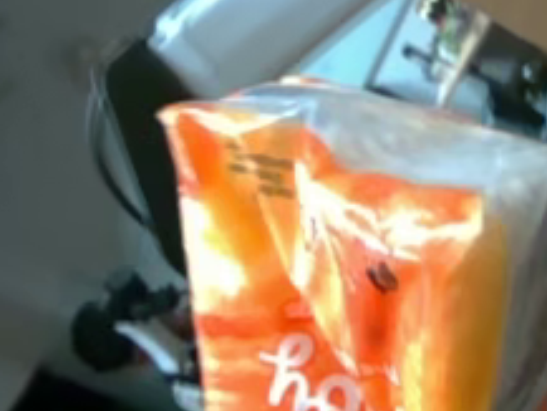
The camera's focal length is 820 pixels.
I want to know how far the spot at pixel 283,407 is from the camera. 11.8 cm.
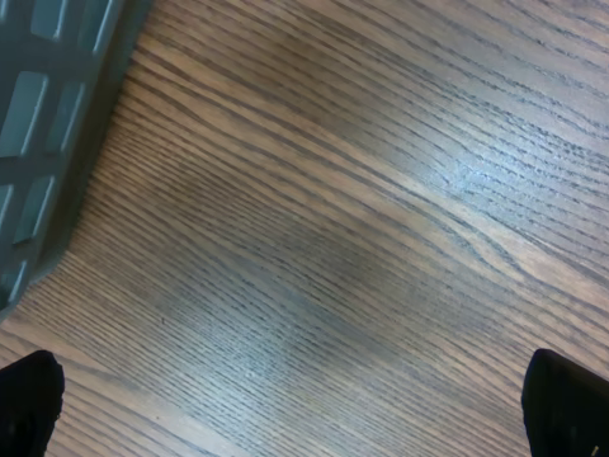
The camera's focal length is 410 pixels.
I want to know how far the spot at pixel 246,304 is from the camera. 19.9 cm.
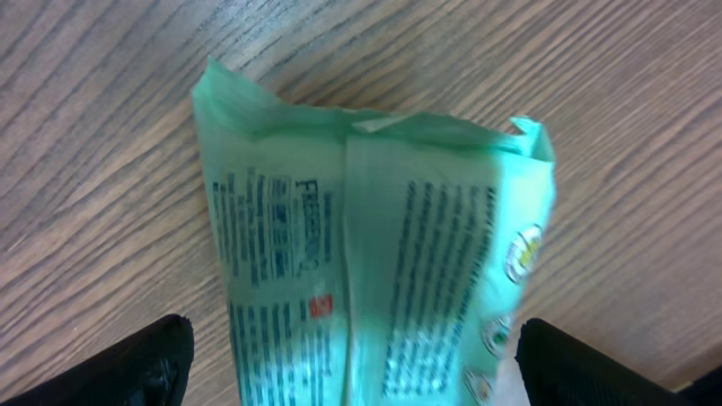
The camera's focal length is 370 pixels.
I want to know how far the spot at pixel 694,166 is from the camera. 20.9 cm.
